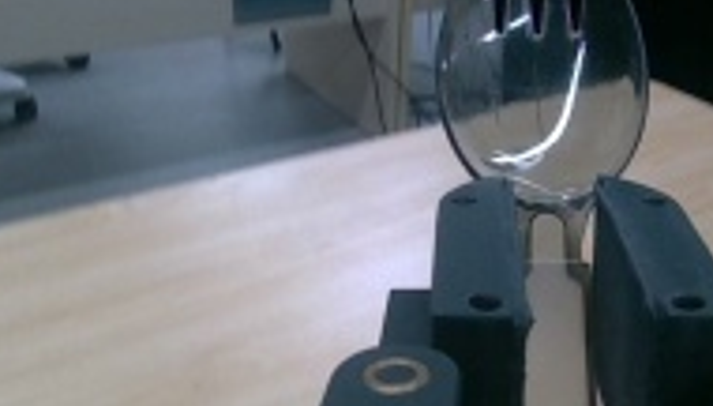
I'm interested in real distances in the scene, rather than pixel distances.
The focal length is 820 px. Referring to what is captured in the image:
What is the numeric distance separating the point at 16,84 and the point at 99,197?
1.525ft

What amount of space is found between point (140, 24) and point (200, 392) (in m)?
1.283

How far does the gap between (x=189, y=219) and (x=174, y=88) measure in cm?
175.8

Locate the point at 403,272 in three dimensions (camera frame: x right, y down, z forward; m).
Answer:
(0.028, 0.039, 0.466)

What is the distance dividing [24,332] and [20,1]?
117.0 cm

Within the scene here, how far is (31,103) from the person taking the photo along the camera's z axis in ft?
6.640

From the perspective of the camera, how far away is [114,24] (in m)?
1.537

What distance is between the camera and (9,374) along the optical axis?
0.396 m

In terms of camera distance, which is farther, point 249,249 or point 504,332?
point 249,249

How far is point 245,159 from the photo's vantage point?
187.0cm

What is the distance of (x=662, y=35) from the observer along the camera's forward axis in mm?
1554

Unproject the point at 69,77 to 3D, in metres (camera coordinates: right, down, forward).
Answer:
(-0.738, -0.329, 2.247)

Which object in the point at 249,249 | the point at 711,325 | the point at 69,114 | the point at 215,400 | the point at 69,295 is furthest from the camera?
the point at 69,114

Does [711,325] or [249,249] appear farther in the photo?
[249,249]

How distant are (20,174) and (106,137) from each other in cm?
22.2

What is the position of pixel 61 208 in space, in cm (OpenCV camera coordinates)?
(-56.4, 1.1, 167.7)

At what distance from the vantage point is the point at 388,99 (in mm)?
1889

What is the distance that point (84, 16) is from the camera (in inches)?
59.28

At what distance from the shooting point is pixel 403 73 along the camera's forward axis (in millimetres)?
1858

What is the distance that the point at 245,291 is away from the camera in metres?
0.452

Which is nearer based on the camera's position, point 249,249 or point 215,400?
point 215,400

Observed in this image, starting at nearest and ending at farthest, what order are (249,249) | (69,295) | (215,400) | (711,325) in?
(711,325) → (215,400) → (69,295) → (249,249)

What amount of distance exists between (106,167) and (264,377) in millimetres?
1516
